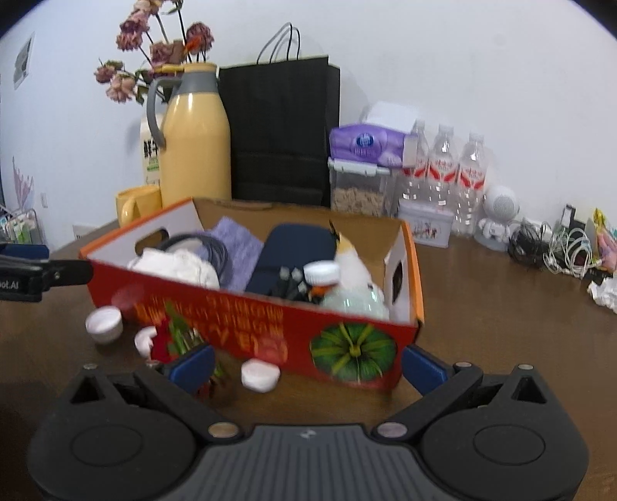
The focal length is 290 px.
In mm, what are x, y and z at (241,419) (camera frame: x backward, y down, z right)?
(-178, 98, -47)

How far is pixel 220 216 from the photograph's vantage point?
0.424 m

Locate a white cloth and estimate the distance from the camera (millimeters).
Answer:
(177, 268), 264 millimeters

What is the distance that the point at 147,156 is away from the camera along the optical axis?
524mm

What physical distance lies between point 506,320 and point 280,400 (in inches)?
11.19

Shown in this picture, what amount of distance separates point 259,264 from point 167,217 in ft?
0.659

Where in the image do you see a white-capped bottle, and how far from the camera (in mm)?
(321, 275), 229 mm

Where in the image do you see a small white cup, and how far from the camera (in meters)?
(103, 323), 0.226 meters

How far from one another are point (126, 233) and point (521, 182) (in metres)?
0.735

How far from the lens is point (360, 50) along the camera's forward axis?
1.521 ft

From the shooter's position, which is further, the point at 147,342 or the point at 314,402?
the point at 147,342

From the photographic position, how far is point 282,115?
48.4cm

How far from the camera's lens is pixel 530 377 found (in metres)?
0.068

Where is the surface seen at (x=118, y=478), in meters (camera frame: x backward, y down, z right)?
(-0.034, 0.037, -0.035)

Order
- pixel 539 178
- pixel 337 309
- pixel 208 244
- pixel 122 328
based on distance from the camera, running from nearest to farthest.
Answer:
pixel 337 309 < pixel 122 328 < pixel 208 244 < pixel 539 178

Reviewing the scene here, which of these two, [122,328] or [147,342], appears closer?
[147,342]

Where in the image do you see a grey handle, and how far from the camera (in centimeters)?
(152, 112), 35.9 centimeters

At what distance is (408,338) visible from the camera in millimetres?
172

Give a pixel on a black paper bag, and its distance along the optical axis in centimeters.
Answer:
(280, 131), 50.0 centimeters

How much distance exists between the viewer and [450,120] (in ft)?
1.576

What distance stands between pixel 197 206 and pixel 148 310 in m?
0.246

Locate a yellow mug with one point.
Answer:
[135, 203]

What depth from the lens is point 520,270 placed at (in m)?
0.426
